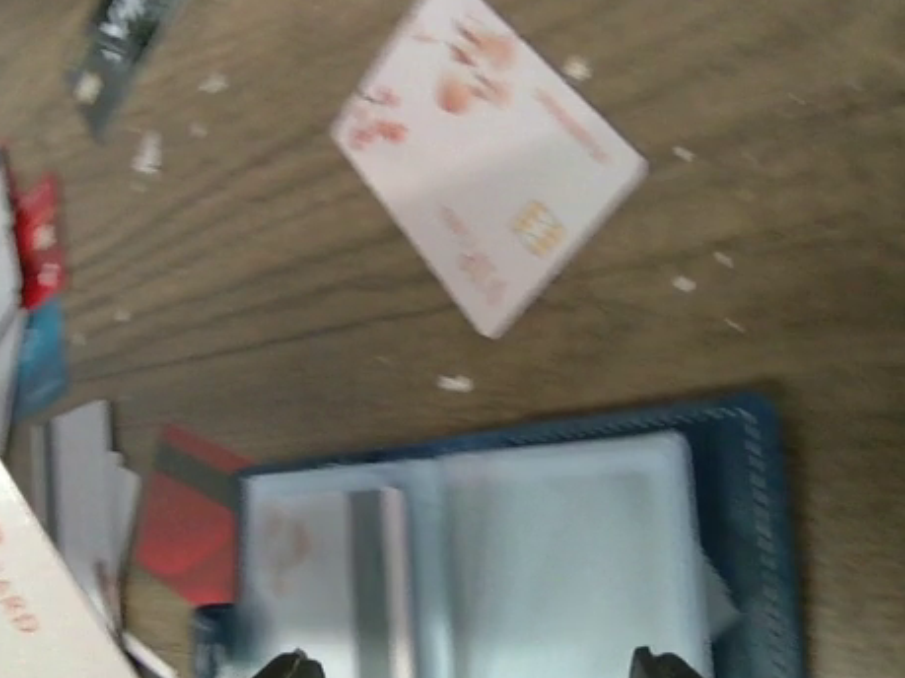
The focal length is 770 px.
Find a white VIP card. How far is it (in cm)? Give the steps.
Location: (491, 162)
Edge pixels: (398, 224), (552, 68)
Size in the image = sqrt((552 - 398)**2 + (224 - 68)**2) = 219 px
Physical size ~ 5.5 cm
Depth = focal length * physical size / size in the image = 770 * 5.5 / 219 = 19.3 cm
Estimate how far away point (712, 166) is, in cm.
15.6
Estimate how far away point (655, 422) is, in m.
0.154
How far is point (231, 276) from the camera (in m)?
0.248
